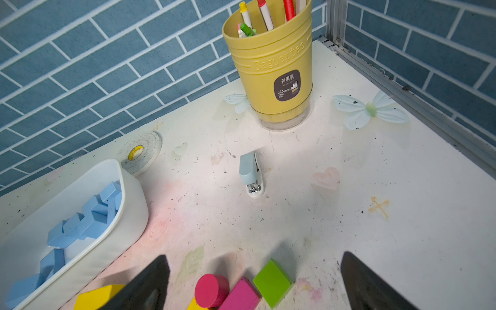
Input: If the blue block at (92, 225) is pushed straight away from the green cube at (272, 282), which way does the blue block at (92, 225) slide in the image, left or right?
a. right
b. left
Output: b
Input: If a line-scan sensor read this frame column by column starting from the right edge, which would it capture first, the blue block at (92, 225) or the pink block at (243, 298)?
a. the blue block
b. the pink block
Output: b
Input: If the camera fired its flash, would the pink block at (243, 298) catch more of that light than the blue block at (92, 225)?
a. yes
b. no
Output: a
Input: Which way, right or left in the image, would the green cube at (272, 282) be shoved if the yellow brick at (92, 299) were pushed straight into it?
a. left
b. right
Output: b
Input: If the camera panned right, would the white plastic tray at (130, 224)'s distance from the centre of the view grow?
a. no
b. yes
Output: b
